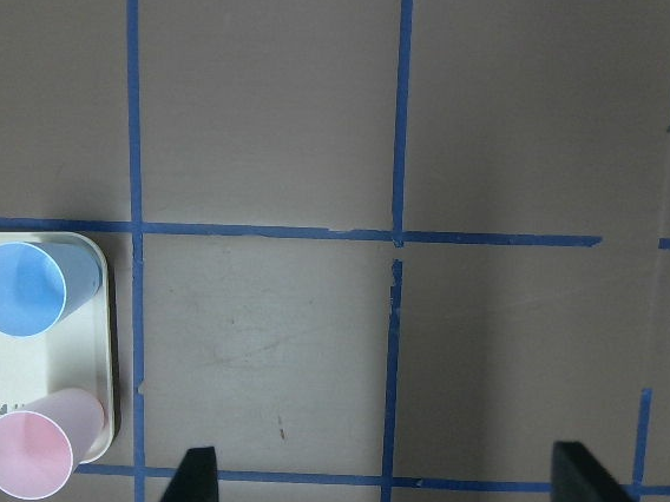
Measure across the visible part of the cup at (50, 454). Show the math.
Physical span ≈ 7.3 cm
Endpoints: (27, 404), (64, 484)
Span in pixels = √((64 − 27)² + (484 − 404)²) = 88 px
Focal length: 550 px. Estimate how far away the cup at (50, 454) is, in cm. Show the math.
Depth = focal length × physical span ÷ span in pixels = 550 × 7.3 ÷ 88 = 45.6 cm
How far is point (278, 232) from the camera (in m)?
0.502
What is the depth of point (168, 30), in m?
0.480
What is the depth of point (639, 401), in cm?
51.7
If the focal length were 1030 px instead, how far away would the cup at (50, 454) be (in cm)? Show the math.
Depth = focal length × physical span ÷ span in pixels = 1030 × 7.3 ÷ 88 = 85.4 cm
